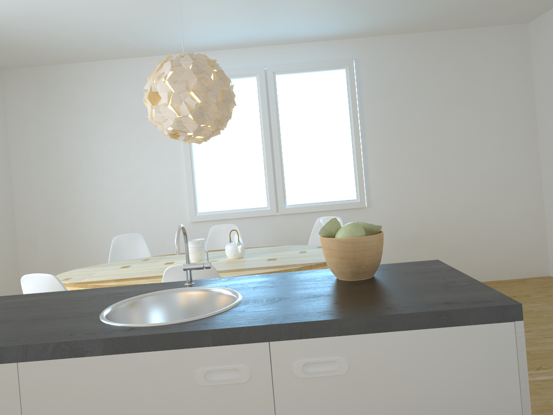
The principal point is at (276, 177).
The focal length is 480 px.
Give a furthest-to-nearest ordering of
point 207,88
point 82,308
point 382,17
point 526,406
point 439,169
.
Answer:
1. point 439,169
2. point 382,17
3. point 207,88
4. point 82,308
5. point 526,406

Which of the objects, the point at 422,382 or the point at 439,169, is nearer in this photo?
the point at 422,382

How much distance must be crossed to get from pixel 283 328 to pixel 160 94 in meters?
2.33

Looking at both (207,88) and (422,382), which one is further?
(207,88)

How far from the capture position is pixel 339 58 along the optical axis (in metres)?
5.11

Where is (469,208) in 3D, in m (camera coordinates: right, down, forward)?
(2.05, 0.34, 5.10)

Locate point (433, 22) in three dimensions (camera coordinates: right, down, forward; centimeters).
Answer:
(157, -155, 477)

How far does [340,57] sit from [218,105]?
91.7 inches

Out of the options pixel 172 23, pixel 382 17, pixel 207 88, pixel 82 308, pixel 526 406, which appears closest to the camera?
pixel 526 406

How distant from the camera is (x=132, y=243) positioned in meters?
4.33

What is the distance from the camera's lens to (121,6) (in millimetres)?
3661

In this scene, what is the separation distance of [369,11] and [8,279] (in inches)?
175

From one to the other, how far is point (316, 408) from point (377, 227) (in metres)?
0.60

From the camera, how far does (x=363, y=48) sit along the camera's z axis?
511 centimetres

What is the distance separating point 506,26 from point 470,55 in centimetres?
49

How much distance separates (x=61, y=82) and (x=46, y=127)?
1.69 feet

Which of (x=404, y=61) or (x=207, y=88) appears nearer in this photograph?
(x=207, y=88)

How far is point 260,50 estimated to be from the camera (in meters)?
5.12

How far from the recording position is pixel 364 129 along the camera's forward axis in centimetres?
511

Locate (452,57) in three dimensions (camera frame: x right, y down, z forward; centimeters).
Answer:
(188, -128, 510)

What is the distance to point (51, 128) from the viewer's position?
5138 mm

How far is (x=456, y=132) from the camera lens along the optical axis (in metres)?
5.10

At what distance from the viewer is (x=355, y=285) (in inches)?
56.7
